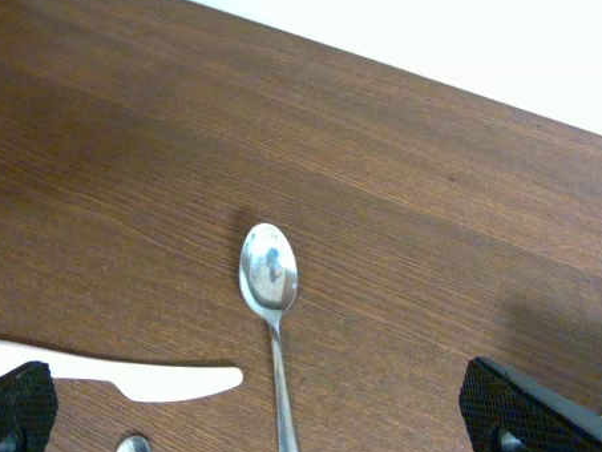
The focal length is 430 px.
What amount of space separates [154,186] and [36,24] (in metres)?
0.226

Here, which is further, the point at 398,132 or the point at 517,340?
the point at 398,132

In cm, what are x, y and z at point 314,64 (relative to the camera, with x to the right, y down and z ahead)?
(1.2, -15.4, 41.5)

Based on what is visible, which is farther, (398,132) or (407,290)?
(398,132)

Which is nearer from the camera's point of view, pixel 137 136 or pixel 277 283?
pixel 277 283

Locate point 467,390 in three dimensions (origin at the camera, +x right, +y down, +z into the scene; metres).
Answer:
(0.036, 0.036, 0.098)

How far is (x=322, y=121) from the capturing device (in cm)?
38.5

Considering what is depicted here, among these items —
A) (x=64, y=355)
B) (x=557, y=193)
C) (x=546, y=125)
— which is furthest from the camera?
(x=546, y=125)

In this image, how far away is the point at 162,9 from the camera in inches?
16.73

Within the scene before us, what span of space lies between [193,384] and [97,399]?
0.199 ft

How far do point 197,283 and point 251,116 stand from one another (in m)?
0.159

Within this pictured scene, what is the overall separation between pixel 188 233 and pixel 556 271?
0.928 feet

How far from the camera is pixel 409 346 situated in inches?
11.99

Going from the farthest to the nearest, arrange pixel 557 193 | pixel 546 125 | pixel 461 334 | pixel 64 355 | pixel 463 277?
pixel 546 125 > pixel 557 193 > pixel 463 277 > pixel 461 334 > pixel 64 355

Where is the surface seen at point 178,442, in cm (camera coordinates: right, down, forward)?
(-7.5, 13.3, 25.6)

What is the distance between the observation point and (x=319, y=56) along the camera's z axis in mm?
420

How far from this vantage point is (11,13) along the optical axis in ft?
1.309

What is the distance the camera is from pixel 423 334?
309 mm

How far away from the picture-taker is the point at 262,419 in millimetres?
269

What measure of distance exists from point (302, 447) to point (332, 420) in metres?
0.025

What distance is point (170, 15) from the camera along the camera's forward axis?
1.389 feet

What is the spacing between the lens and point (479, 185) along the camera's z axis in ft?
1.227

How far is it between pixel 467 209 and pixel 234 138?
7.86 inches
